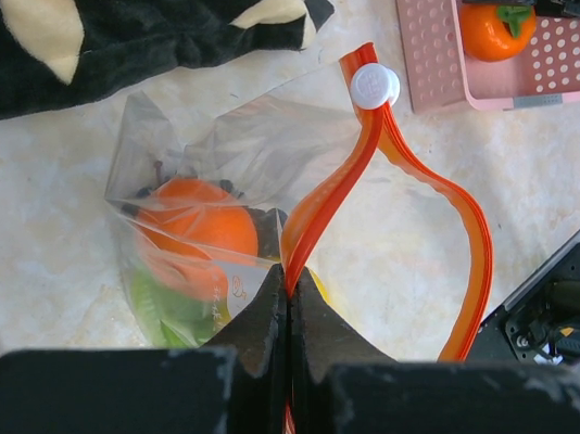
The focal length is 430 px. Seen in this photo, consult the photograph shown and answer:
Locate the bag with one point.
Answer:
[262, 135]

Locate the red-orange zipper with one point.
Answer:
[332,194]

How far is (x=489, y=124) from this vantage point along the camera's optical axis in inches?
20.70

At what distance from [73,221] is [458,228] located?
0.407 m

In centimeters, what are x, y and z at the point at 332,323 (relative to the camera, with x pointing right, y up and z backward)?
(0.9, -2.4, -9.3)

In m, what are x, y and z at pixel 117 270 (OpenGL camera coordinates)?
(-0.140, -0.044, -0.342)

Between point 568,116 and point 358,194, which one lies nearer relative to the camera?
point 358,194

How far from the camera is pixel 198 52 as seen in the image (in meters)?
0.313

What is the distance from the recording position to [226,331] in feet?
0.292

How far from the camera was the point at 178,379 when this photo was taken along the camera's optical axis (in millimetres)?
33

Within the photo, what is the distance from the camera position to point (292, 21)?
343mm

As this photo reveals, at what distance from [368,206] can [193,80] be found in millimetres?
212

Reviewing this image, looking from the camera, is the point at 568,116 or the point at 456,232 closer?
the point at 456,232

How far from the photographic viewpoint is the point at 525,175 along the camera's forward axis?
1.810 feet

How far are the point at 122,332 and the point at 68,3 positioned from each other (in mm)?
239

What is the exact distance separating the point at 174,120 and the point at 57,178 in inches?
4.08

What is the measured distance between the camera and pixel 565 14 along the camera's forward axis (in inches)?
16.45

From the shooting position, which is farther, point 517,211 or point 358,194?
point 517,211

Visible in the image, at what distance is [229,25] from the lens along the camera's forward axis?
1.025 feet
